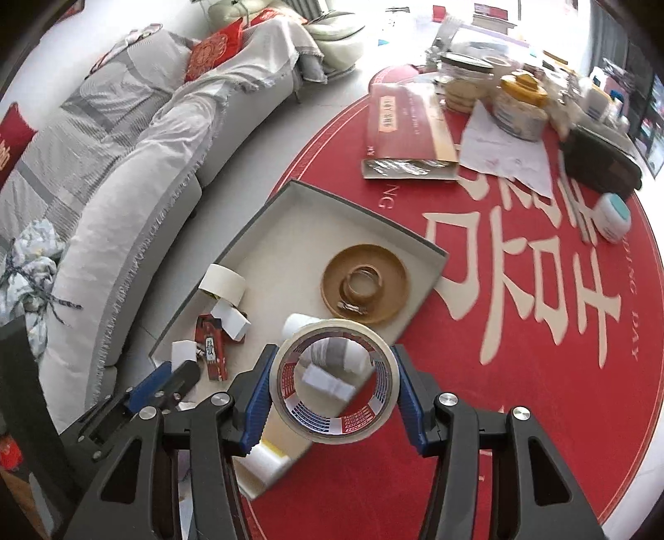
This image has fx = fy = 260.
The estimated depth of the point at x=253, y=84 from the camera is 32.0 inches.
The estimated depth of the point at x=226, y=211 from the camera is 40.0 inches.
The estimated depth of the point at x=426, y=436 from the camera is 2.5 inches.
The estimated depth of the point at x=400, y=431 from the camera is 7.6 inches.
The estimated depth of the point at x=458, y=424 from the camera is 2.4 inches.
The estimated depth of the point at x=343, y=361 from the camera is 7.6 inches.
